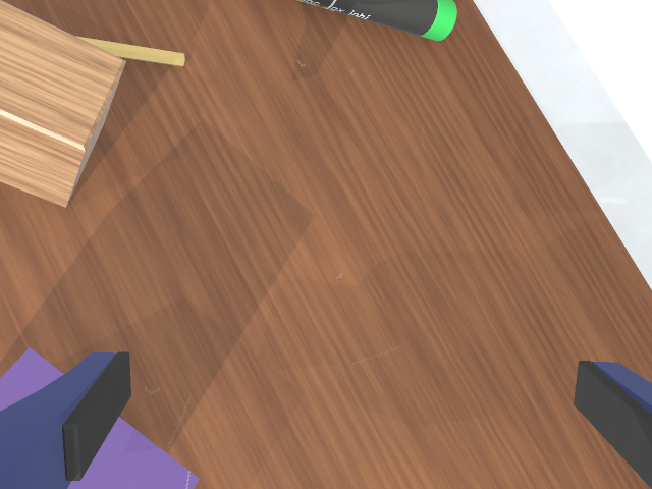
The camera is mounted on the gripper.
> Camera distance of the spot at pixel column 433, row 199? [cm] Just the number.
26.3
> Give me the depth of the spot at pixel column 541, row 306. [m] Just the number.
0.272
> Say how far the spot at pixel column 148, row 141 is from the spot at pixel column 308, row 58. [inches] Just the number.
3.3
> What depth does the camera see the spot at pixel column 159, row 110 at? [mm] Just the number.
214
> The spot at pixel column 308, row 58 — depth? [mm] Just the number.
258
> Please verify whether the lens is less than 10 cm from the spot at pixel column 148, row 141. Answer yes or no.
no
